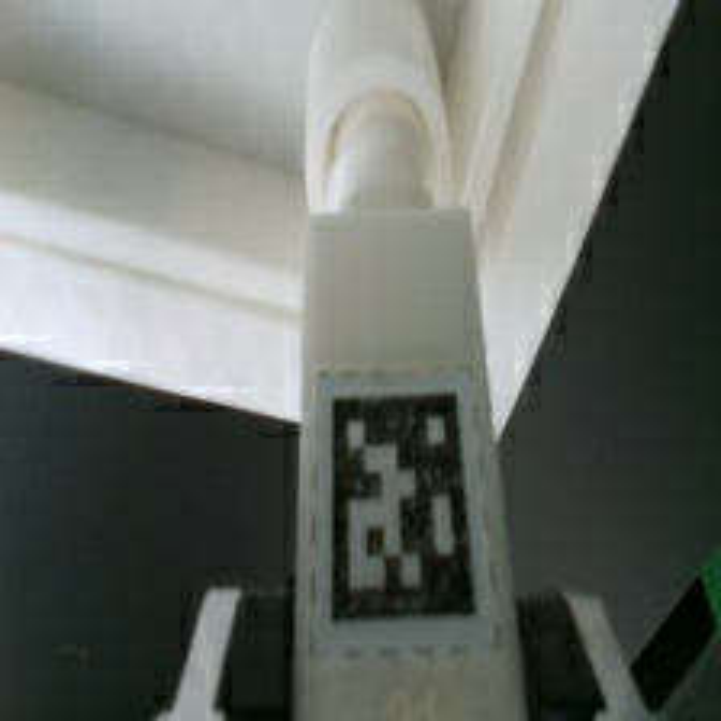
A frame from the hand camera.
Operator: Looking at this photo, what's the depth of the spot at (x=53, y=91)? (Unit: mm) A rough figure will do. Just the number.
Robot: 125
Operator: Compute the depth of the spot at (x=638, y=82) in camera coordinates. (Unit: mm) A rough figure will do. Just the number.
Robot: 107
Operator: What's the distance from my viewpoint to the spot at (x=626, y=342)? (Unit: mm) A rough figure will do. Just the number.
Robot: 178
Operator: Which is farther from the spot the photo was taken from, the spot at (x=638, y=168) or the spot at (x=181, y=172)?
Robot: spot at (x=638, y=168)
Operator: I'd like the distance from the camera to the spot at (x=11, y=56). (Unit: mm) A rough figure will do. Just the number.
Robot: 121
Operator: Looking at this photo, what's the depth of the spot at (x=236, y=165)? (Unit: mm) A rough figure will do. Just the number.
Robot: 131
